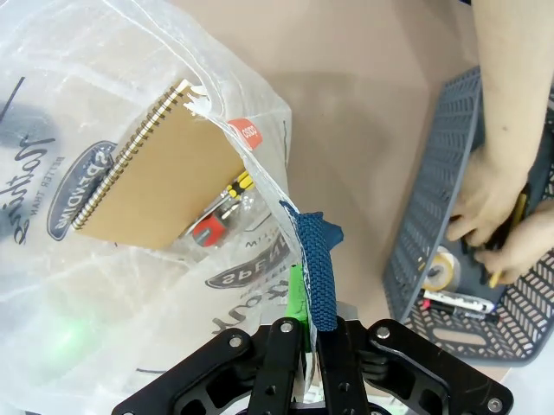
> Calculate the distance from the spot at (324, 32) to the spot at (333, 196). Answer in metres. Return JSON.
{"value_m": 0.201}
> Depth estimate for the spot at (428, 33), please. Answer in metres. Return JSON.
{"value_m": 0.308}
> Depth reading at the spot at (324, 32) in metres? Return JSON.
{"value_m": 0.324}
